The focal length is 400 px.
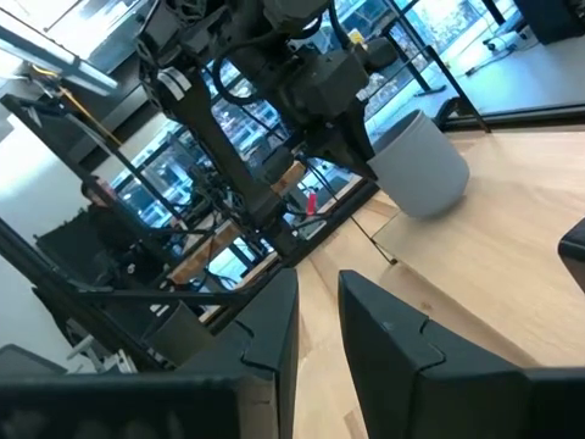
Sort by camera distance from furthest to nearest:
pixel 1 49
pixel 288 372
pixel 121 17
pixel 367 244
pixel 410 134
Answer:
pixel 121 17
pixel 1 49
pixel 367 244
pixel 410 134
pixel 288 372

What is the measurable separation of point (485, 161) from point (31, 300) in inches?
154.50

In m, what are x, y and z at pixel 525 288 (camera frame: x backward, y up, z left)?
(-0.270, -0.047, -0.159)

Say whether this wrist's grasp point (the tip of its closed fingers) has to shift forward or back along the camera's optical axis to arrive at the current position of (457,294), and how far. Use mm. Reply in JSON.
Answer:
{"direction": "forward", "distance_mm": 204}

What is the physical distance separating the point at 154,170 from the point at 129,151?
38.6 cm

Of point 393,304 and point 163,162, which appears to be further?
point 163,162

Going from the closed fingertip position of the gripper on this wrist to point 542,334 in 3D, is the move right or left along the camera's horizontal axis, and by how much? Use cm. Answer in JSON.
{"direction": "right", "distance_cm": 13.9}

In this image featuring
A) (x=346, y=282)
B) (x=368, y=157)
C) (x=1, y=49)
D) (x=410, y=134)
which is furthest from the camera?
(x=1, y=49)

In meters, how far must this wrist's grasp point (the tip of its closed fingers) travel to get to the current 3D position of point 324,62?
0.27

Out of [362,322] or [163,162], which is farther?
[163,162]

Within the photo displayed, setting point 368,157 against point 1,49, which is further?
point 1,49

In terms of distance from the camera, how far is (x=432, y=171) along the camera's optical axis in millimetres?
378

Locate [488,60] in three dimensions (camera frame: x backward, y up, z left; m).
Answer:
(-3.965, 1.599, -1.966)

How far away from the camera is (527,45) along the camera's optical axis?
3.57 m

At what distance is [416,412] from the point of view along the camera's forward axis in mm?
63

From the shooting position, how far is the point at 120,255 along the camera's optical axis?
2.07m

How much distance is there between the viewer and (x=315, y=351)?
485mm

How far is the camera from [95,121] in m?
3.84

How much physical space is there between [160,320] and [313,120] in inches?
14.91

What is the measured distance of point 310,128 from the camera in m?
0.38

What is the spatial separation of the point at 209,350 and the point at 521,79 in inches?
144.22

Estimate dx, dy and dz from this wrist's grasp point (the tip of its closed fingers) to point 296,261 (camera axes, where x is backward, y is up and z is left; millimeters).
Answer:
(-657, -63, 2)

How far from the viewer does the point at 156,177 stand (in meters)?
3.76

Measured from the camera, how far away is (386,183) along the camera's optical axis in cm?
40.4

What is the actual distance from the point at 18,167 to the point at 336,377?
4.15 metres

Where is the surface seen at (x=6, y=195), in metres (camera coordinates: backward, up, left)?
(-3.578, 0.218, 2.615)

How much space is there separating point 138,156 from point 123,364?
3.46 meters
